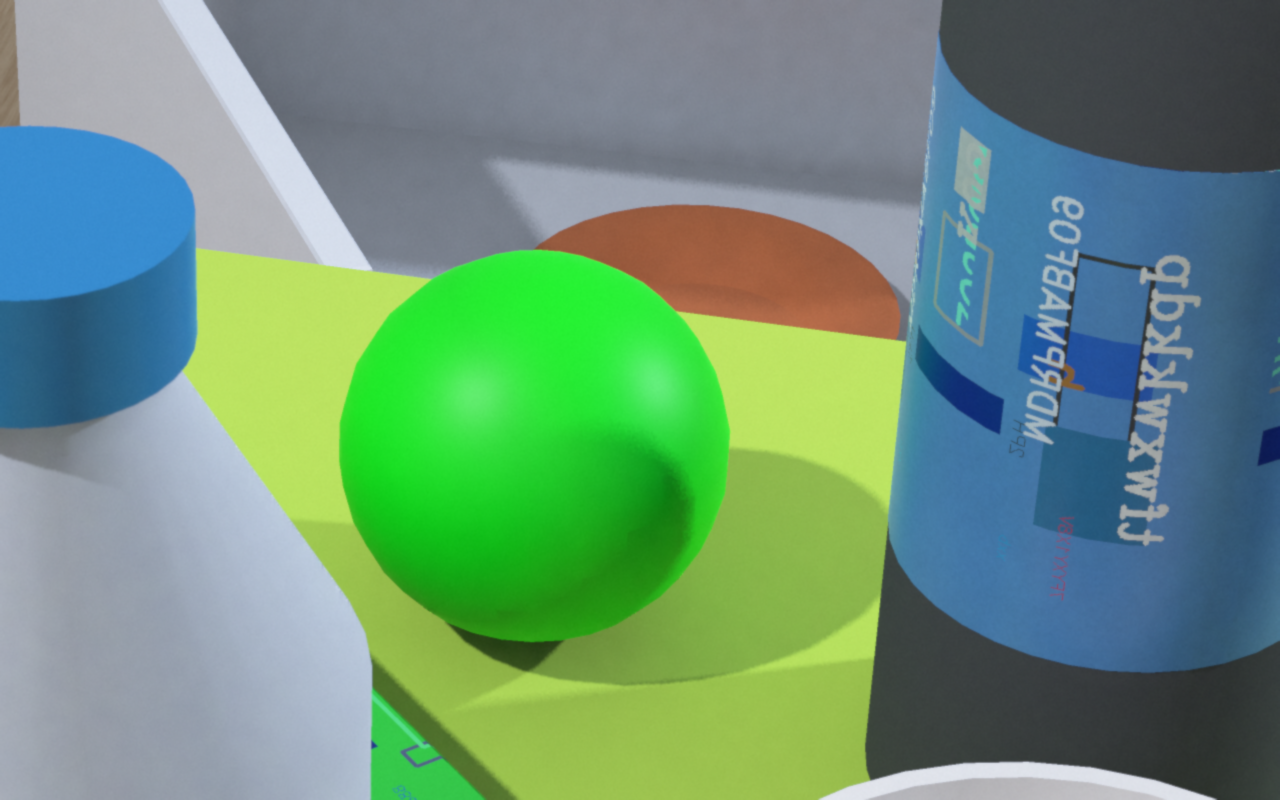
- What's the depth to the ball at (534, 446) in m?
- It's about 0.529 m away.
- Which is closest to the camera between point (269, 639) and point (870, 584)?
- Point (269, 639), by the look of it.
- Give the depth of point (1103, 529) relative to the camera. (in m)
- 0.488 m.
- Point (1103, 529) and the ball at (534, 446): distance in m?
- Estimated: 0.085 m.
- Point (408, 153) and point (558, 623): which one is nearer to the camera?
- Should be point (558, 623).
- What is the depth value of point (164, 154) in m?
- 1.272 m or so.
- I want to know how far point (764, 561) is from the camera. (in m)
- Looks like 0.585 m.
